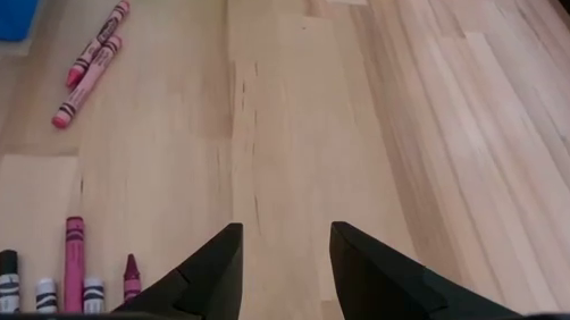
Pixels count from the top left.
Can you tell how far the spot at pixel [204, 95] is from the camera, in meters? Estimated at 0.255 meters.
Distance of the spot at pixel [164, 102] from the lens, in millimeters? 243 millimeters or so.
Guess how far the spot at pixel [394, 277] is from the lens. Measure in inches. The depth is 2.8 inches.
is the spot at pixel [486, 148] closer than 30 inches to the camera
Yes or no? yes
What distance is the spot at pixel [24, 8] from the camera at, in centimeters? About 22.8 centimeters from the camera.
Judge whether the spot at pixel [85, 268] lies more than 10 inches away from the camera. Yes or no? no
